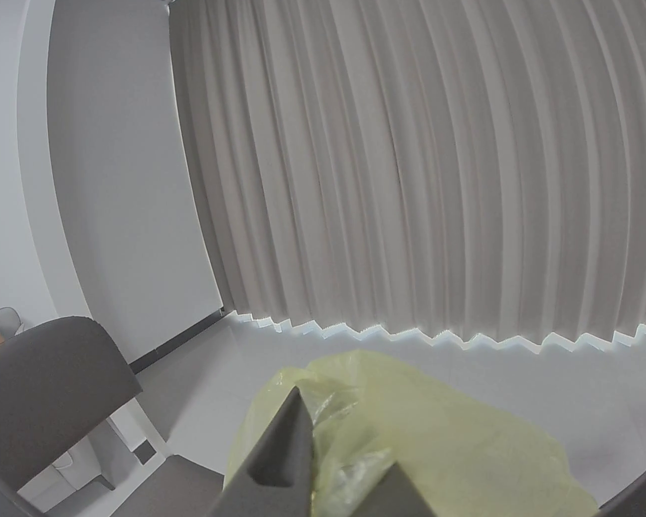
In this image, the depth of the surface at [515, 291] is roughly 108.8 centimeters.
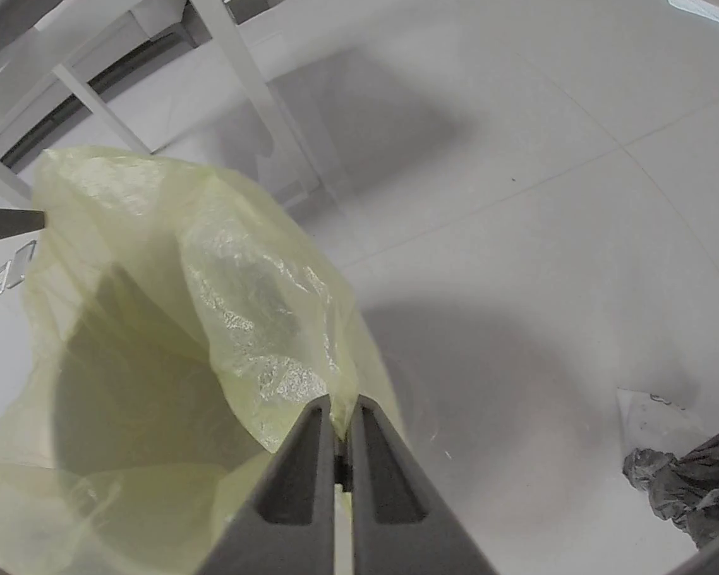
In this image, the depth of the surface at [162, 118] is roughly 72.4 centimeters.
